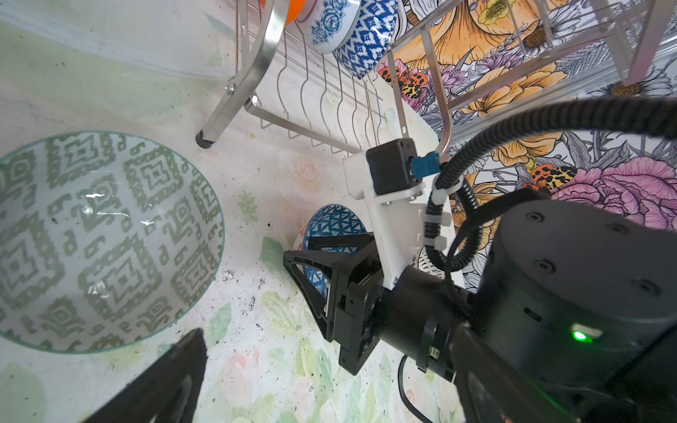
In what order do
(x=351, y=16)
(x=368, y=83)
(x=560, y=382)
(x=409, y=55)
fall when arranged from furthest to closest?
(x=409, y=55), (x=368, y=83), (x=351, y=16), (x=560, y=382)

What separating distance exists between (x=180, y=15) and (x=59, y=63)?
5.06 inches

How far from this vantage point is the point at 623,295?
9.1 cm

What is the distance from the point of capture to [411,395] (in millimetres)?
417

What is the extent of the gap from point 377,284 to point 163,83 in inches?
10.17

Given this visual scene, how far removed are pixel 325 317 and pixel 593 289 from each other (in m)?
0.160

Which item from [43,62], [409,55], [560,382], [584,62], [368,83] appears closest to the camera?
[560,382]

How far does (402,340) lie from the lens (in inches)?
6.88

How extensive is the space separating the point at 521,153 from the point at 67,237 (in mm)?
938

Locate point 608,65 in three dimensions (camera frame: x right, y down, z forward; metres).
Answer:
(0.667, -0.337, 0.630)

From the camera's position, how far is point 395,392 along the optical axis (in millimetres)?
389

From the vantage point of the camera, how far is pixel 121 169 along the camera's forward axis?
171 mm

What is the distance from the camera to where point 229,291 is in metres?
0.238

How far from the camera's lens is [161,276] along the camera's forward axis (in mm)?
186

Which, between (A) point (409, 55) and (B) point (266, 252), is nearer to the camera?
(B) point (266, 252)

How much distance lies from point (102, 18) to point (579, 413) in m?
0.409

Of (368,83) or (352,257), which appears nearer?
(352,257)

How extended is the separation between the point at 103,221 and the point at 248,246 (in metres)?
0.118

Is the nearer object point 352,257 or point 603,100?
point 603,100

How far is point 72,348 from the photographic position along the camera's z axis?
121mm

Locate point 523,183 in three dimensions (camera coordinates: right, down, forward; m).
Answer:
(0.526, -0.075, 0.729)

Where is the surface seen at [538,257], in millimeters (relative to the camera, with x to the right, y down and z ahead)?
(80, 17, 104)

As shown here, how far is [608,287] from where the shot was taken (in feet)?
0.304
